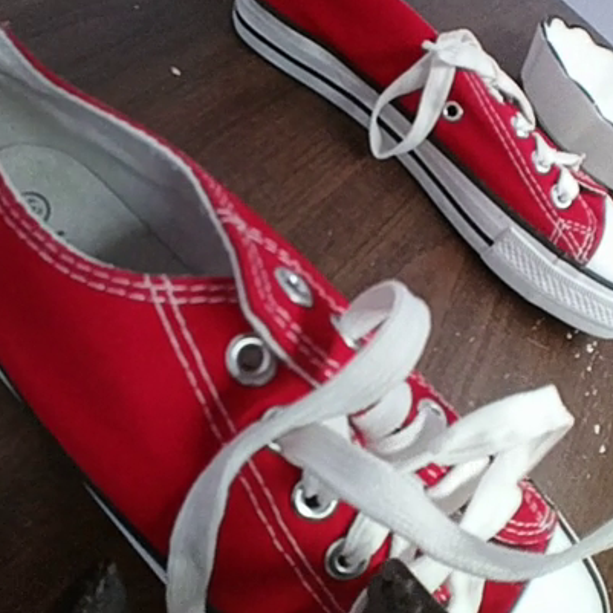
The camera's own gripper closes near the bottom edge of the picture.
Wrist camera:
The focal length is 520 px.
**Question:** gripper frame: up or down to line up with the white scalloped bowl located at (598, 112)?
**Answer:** You'd move up.

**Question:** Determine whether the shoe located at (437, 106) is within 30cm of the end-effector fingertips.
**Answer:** yes

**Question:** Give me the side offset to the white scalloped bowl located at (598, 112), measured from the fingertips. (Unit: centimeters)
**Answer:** 20.0cm right, approximately.

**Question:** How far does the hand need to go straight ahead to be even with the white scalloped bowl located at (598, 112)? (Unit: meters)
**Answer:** Estimated 0.197m.

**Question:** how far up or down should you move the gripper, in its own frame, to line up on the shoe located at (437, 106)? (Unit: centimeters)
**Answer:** Shift 8.8cm up.

